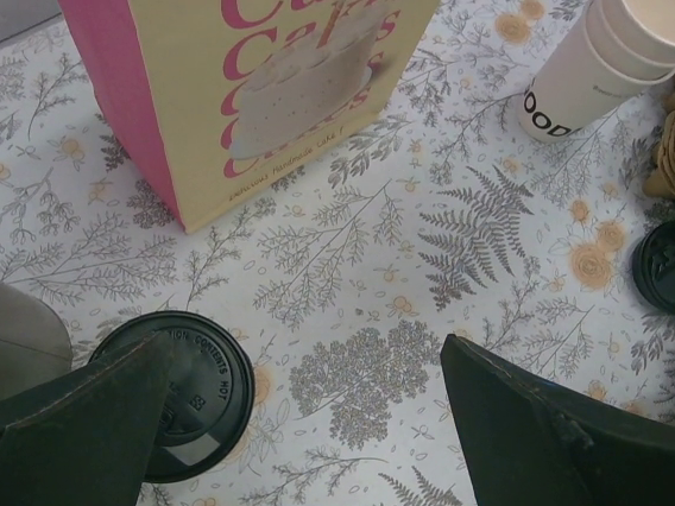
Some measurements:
> From the camera's view, does the white paper cup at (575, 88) add to the count of things on the gripper's right side?
(A) no (B) yes
(B)
> Is the black lid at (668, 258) neither left of the centre nor in the exact middle of the photo?
(A) no (B) yes
(B)
> Pulling the white paper cup to centre it in the picture: is the leading edge its left or right side?
(A) right (B) left
(B)
